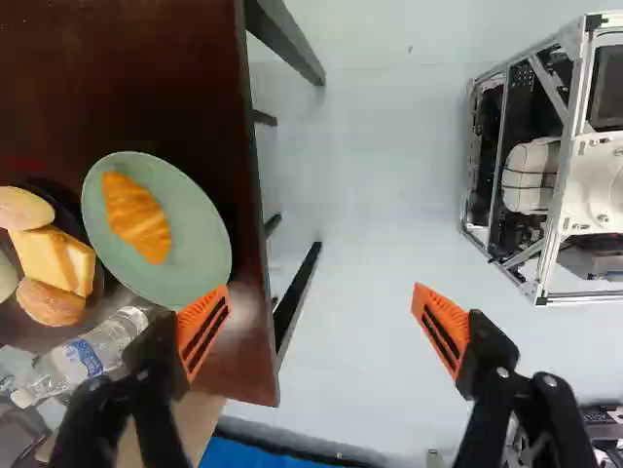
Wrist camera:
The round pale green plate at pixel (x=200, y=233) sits 13.6 inches from the camera.
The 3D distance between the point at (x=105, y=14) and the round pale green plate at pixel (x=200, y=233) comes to 11.0 inches.
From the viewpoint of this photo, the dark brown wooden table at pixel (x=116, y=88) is 11.4 inches away.
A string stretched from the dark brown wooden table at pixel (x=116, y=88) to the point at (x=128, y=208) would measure 6.0 inches.
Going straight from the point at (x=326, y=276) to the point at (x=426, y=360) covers 29.8 inches.
